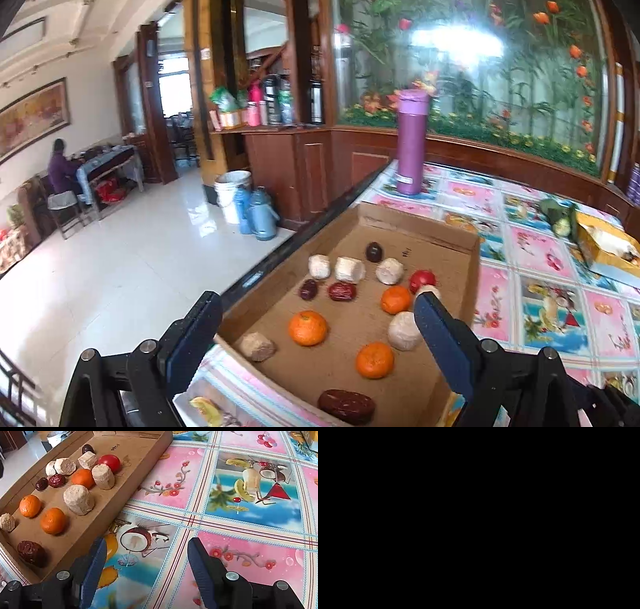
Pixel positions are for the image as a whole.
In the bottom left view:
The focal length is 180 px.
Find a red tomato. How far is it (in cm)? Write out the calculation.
Pixel: (109, 462)
Edge pixels: (101, 456), (121, 468)
Apparent size = √((121 − 101)² + (468 − 456)²) = 23 px
Real size ≈ 3.5 cm
Depth = focal length × real size ÷ apparent size = 180 × 3.5 ÷ 23 = 27.4 cm
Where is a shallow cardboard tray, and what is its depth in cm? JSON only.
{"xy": [163, 435], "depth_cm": 26.5}
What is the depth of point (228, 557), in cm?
14.8
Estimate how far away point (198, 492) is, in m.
0.214
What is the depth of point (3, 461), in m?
2.664
